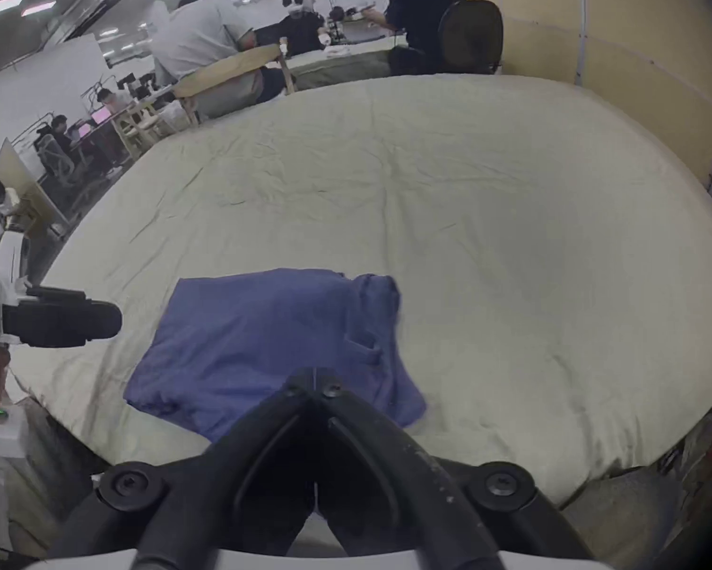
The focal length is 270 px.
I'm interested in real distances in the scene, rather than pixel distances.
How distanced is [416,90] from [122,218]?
910 millimetres

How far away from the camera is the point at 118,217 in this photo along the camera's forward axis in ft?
1.65

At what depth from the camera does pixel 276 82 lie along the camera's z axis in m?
0.98

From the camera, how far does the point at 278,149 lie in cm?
52.0

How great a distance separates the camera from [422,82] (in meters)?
0.71

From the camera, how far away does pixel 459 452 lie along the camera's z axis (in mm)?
180

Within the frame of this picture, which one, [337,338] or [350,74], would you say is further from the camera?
[350,74]

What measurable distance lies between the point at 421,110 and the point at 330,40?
7.633ft

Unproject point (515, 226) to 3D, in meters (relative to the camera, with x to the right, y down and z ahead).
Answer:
(0.204, -0.068, 0.301)

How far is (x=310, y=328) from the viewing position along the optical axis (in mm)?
235

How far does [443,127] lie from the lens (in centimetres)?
47.6

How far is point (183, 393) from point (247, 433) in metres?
0.19

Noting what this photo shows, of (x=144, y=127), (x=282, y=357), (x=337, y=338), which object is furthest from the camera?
(x=144, y=127)

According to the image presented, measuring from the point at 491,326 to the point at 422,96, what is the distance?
0.67m

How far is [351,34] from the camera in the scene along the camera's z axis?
12.585 feet

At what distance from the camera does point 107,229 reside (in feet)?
1.59

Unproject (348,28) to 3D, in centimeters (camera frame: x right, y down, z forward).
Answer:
(5.9, -509.6, 370.5)

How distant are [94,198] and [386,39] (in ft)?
12.29

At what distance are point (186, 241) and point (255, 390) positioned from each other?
12.74 inches

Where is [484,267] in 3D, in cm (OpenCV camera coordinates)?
(14.1, -1.6, 27.5)

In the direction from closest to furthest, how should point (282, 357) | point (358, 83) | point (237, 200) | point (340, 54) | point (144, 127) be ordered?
point (282, 357), point (237, 200), point (358, 83), point (340, 54), point (144, 127)

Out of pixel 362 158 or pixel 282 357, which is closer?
pixel 282 357
